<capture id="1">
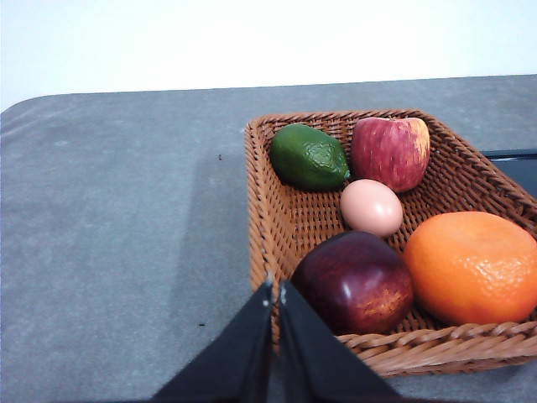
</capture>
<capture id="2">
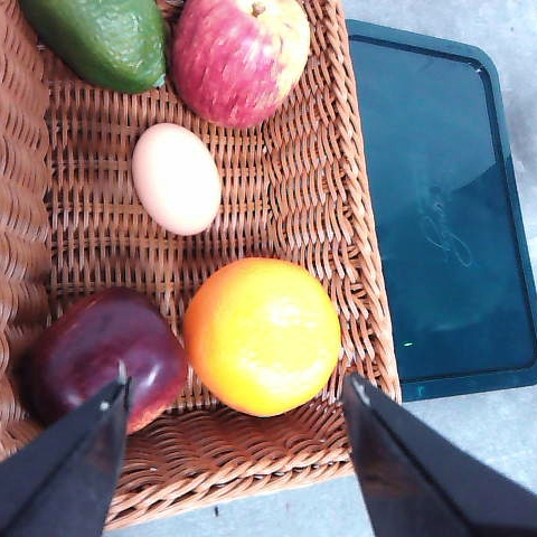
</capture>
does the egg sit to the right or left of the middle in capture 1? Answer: right
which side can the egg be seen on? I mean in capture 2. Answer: left
